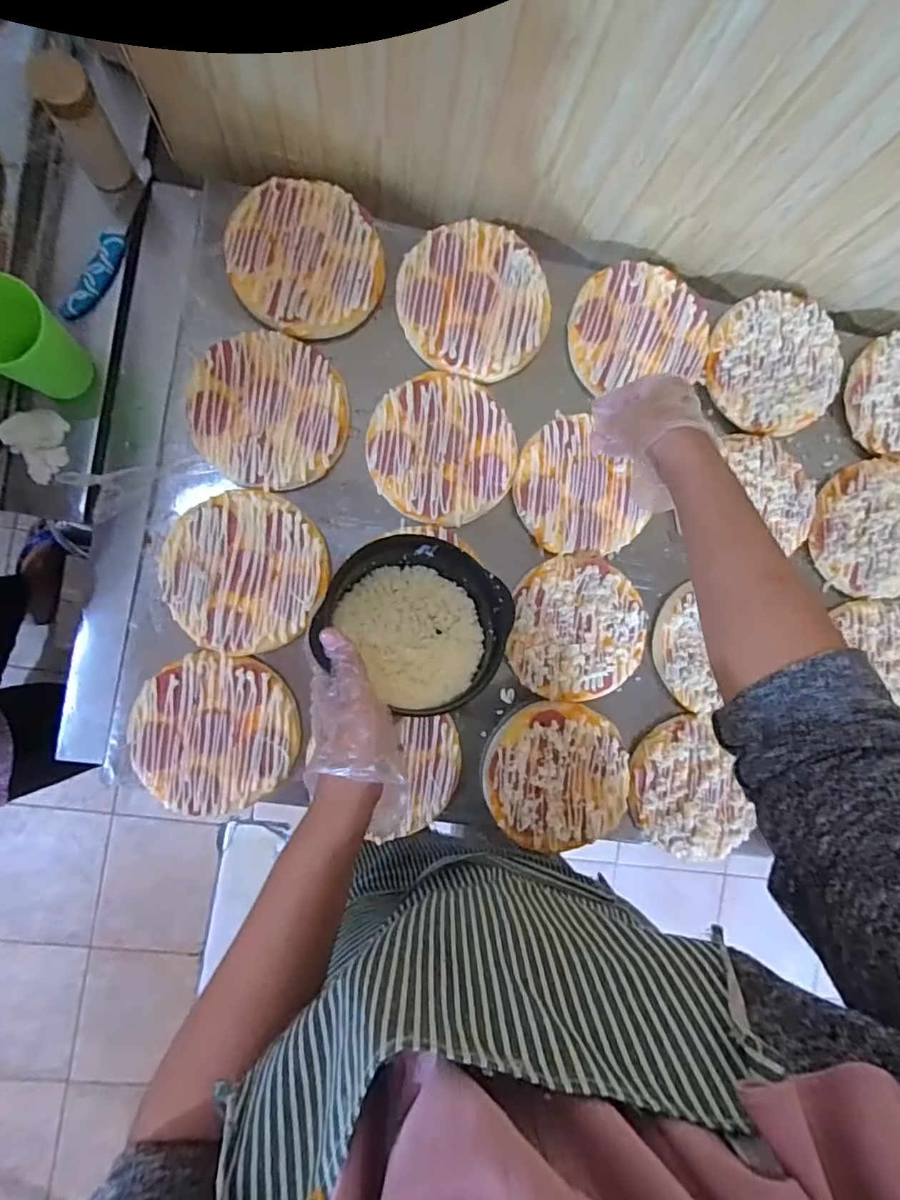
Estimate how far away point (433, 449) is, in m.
0.56
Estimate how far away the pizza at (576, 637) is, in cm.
57.7
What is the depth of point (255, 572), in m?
0.53
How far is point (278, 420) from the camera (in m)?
0.53
